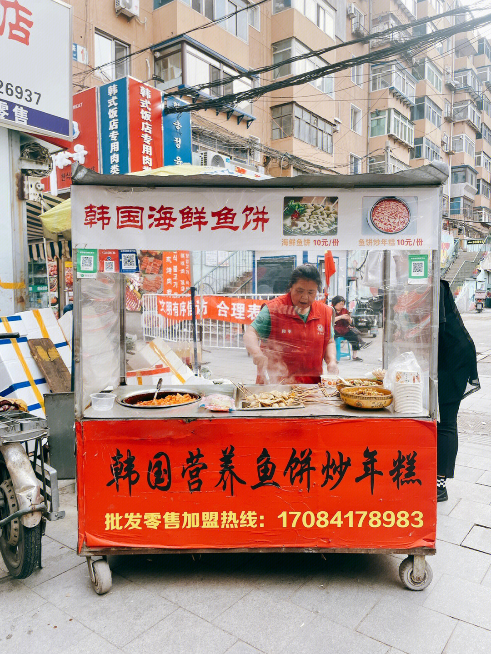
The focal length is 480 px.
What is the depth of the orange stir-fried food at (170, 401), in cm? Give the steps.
Edge pixels: (135, 403), (199, 397)
True span ≈ 42.1 cm
Span in the image = sqrt((199 - 135)^2 + (403 - 397)^2) = 64 px
Depth = focal length * true span / span in the image = 480 * 42.1 / 64 = 315.8 cm
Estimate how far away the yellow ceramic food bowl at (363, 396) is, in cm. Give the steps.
Edge pixels: (341, 398), (392, 396)
True span ≈ 29.7 cm
Span in the image = sqrt((392 - 341)^2 + (398 - 396)^2) = 51 px
Depth = focal length * true span / span in the image = 480 * 29.7 / 51 = 279.5 cm
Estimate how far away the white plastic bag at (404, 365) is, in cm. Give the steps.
Edge pixels: (383, 382), (421, 369)
True span ≈ 23.9 cm
Span in the image = sqrt((421 - 383)^2 + (382 - 369)^2) = 40 px
Depth = focal length * true span / span in the image = 480 * 23.9 / 40 = 286.8 cm
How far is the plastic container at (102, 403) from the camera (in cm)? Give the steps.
Edge pixels: (90, 397), (116, 397)
True span ≈ 15.5 cm
Span in the image = 116 - 90 = 26 px
Depth = focal length * true span / span in the image = 480 * 15.5 / 26 = 286.2 cm
